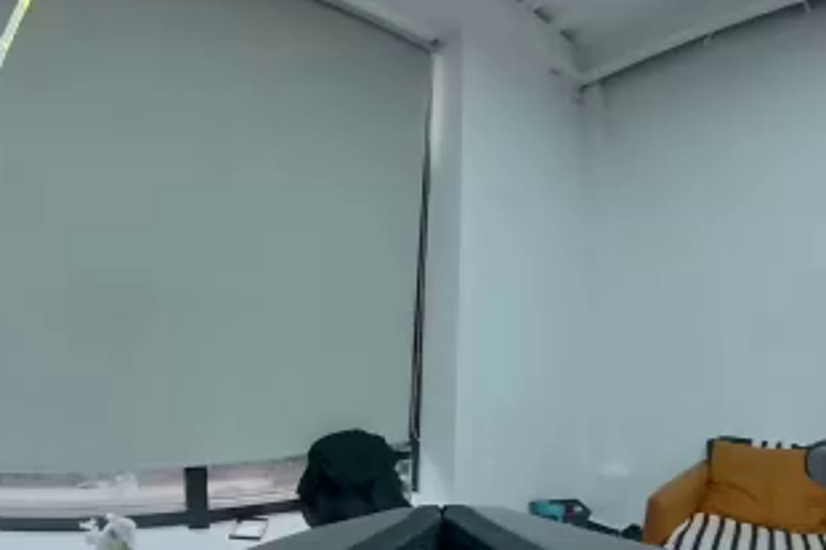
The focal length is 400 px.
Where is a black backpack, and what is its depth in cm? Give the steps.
Location: (351, 479)
Opposite edges: (298, 485), (394, 464)
Size in the image = sqrt((394 - 298)**2 + (485 - 464)**2) = 98 px
Actual size ~ 35.1 cm
Depth = focal length * actual size / size in the image = 400 * 35.1 / 98 = 143.3 cm
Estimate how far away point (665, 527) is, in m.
1.19
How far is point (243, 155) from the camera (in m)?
1.29
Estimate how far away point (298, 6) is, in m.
1.41
